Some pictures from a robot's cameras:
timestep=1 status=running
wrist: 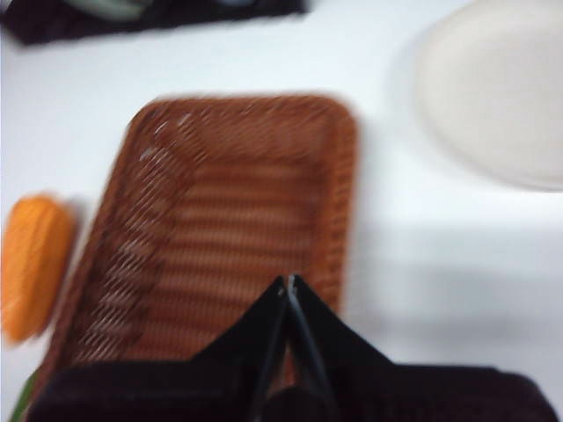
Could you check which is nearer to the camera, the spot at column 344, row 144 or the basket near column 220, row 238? The spot at column 344, row 144.
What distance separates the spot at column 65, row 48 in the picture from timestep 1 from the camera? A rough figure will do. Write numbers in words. Fifty-three centimetres.
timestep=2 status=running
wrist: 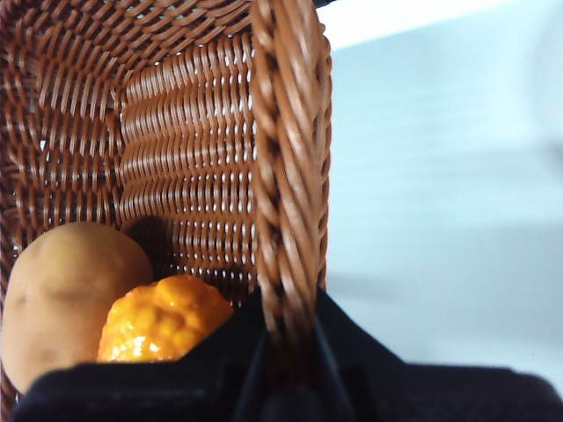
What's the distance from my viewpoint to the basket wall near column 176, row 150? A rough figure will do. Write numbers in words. Twenty centimetres.
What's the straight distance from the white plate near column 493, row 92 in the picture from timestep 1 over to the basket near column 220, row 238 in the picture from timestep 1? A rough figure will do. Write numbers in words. Twenty-six centimetres.
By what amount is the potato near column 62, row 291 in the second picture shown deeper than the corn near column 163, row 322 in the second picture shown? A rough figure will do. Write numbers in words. Two centimetres.
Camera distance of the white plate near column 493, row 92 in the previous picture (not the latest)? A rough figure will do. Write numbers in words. Thirty-three centimetres.
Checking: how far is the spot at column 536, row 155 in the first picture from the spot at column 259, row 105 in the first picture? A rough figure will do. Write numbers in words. Twenty-two centimetres.
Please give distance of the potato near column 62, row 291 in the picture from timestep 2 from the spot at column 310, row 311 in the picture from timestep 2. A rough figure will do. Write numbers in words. Twelve centimetres.
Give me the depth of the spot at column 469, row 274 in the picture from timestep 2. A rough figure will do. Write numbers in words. Twenty-five centimetres.
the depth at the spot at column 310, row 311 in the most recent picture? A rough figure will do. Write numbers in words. Ten centimetres.
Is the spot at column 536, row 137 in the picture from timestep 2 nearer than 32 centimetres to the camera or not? Yes.
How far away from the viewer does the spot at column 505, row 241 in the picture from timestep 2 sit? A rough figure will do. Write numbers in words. Twenty-four centimetres.
